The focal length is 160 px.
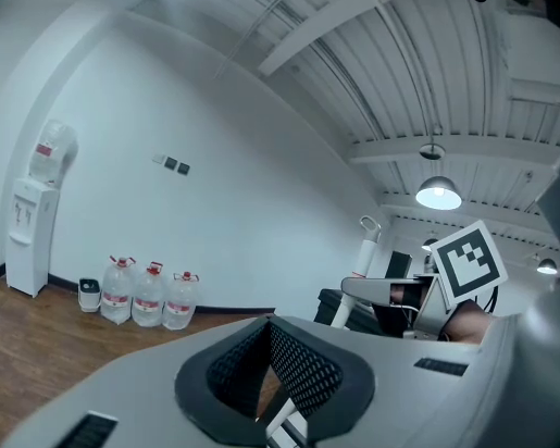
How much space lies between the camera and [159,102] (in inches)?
40.86

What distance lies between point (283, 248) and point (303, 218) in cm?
53.5

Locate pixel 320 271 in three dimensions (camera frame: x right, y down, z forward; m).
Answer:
(0.719, 0.836, 2.806)

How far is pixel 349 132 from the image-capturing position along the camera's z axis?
8.015 ft

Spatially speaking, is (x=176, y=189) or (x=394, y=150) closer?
(x=176, y=189)

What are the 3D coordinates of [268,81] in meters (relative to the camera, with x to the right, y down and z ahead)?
(-0.115, -1.636, 1.543)

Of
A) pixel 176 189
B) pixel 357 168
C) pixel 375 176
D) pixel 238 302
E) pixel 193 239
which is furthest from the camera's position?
pixel 375 176

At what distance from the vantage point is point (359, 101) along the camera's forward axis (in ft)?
5.652

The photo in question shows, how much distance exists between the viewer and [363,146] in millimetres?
2509

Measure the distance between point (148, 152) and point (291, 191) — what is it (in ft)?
5.348

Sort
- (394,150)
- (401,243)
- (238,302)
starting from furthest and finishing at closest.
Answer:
(401,243) → (394,150) → (238,302)

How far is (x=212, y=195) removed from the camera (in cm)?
150.2

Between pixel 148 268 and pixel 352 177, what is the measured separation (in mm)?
3408

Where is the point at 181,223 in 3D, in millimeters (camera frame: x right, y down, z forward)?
(-900, -11, 1350)

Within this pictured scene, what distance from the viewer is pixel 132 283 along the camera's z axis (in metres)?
0.971

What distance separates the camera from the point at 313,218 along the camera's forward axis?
8.076 feet

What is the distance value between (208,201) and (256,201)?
20.94 inches

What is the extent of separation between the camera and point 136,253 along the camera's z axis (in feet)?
3.671

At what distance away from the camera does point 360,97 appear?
66.80 inches

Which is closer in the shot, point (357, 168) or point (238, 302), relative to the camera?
point (238, 302)

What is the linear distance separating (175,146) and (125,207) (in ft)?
2.215

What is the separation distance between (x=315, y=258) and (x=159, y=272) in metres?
2.218

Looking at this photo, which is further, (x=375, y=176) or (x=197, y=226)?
(x=375, y=176)
